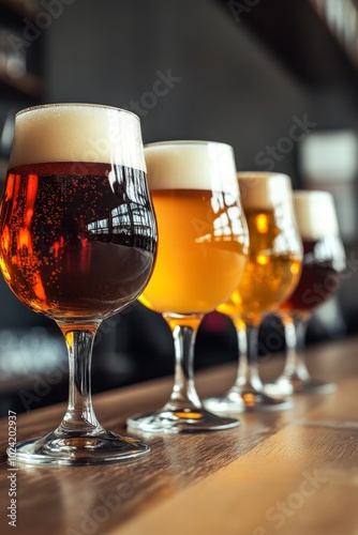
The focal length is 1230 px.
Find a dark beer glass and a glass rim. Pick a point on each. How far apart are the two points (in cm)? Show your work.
Dark beer glass: pixel (309, 287), depth ≈ 95.2 cm
Glass rim: pixel (74, 105), depth ≈ 62.3 cm
Offset in the image plane ≈ 18.3 cm
Depth offset = 95.2 − 62.3 = 32.9 cm
Total distance = √(offset in the image plane² + depth offset²) = √(18.3² + 32.9²) = 37.6 cm
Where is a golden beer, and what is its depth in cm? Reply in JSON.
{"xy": [193, 253], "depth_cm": 71.1}
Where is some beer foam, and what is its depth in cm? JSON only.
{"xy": [77, 135], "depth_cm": 61.8}
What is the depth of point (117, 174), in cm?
62.1
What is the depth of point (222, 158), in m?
0.730
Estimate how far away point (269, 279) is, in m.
0.814
